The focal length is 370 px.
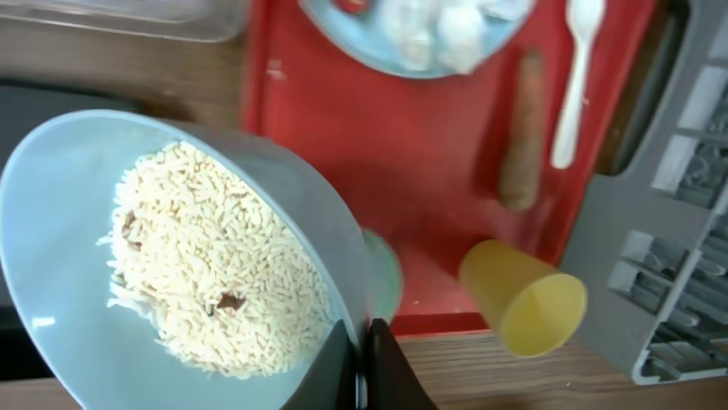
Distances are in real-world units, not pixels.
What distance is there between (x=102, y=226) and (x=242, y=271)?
5.2cm

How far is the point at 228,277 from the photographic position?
13.3 cm

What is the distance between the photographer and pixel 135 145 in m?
0.12

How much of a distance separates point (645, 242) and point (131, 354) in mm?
374

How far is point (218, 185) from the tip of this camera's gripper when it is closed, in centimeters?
7.2

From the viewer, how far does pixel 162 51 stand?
0.734ft

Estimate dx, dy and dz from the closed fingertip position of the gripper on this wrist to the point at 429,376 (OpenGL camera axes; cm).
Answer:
(7.0, -14.7, -29.6)

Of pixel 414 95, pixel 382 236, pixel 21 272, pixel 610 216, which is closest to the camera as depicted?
pixel 21 272

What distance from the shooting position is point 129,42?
218mm

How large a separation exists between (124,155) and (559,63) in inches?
12.22

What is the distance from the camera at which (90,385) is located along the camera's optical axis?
4.80 inches

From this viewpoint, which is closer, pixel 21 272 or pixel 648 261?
pixel 21 272

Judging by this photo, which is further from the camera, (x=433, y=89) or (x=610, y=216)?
(x=610, y=216)

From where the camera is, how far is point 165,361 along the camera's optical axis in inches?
5.29

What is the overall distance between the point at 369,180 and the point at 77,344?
204 mm

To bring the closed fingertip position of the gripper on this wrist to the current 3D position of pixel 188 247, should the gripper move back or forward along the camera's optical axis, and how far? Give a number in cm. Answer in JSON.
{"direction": "forward", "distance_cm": 3.9}

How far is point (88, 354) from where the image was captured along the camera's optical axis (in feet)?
0.41

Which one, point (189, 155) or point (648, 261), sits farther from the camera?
point (648, 261)

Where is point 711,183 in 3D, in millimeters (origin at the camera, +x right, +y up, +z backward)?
(261, 17, -275)

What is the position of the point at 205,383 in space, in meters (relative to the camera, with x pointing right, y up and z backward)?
(-0.059, -0.065, -0.135)

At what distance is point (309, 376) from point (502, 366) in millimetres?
421

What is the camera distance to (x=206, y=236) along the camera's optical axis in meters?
0.13

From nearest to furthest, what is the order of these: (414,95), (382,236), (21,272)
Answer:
1. (21,272)
2. (414,95)
3. (382,236)

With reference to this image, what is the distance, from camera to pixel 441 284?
0.35 meters

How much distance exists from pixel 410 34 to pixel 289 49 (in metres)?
0.08

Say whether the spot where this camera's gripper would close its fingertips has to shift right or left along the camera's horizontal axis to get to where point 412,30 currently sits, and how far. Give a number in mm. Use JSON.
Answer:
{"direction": "right", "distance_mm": 32}

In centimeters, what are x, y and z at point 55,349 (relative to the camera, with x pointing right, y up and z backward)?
(-10.1, -4.7, -11.9)
